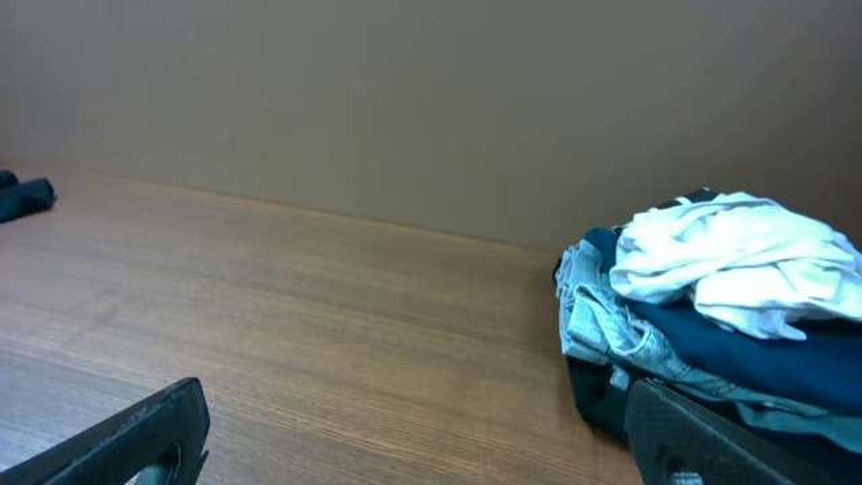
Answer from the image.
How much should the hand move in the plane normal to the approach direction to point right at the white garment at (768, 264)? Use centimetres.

right: 26.0 cm and down: 8.2 cm

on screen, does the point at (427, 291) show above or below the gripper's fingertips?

above

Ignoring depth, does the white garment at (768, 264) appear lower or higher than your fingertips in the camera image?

higher

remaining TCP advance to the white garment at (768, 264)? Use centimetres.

22.4 cm

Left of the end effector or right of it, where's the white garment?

right

